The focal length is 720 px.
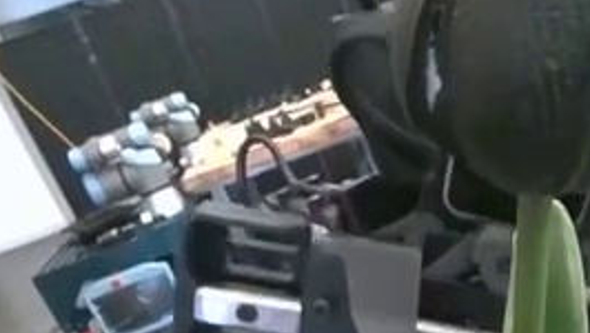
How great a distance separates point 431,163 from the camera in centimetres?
25.0

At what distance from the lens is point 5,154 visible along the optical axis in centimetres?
569.3

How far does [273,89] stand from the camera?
14.804 ft

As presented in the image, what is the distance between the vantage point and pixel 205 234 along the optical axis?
0.215 metres

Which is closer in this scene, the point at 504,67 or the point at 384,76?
the point at 504,67

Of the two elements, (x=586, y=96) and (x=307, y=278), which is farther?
(x=307, y=278)

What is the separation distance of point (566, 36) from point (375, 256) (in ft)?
0.361

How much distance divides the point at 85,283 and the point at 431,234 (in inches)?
101.28

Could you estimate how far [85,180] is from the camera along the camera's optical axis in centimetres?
265.0

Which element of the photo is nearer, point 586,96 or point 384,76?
point 586,96

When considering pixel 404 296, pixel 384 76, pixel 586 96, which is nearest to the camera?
pixel 586 96

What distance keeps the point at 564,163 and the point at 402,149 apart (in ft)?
0.573

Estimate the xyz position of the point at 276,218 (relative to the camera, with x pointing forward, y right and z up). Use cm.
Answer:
(21.4, -0.5, -1.5)

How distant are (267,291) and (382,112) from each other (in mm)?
84

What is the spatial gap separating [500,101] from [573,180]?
0.047 ft

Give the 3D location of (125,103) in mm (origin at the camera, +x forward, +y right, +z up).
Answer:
(4616, -954, 351)

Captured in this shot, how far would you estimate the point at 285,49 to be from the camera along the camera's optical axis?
14.787 ft

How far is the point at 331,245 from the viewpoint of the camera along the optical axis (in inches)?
7.30

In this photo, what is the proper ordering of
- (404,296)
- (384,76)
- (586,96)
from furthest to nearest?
(384,76), (404,296), (586,96)

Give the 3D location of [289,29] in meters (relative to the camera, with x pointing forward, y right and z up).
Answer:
(4.492, -0.006, 0.795)

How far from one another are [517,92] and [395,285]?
10.2cm

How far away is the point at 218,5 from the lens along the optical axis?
450.1cm

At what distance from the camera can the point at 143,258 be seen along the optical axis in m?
2.609
